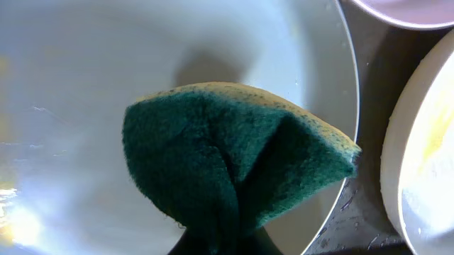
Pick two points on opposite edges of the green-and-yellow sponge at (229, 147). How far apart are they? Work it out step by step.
True span ~ 5.8 cm
Endpoints: (150, 199), (295, 105)
Span in the image = sqrt((295 - 150)**2 + (199 - 105)**2) = 173 px
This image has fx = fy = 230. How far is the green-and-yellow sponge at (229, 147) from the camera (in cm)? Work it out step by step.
Depth = focal length * true span / span in the image = 230 * 5.8 / 173 = 7.7 cm
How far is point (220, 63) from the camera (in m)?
0.106
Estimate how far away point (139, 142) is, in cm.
7.5
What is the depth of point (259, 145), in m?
0.077
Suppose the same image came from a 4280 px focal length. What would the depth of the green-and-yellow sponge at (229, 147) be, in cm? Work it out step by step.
Depth = focal length * true span / span in the image = 4280 * 5.8 / 173 = 143.5 cm
